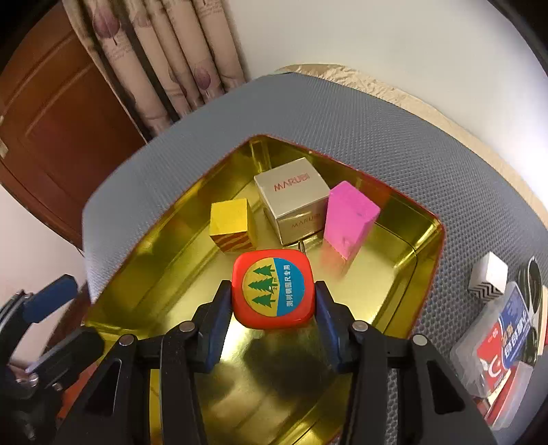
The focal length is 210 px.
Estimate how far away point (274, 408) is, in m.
0.113
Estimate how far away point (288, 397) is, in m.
0.116
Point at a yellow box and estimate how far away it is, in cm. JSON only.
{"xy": [233, 230], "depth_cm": 14.9}
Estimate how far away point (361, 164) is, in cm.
20.3
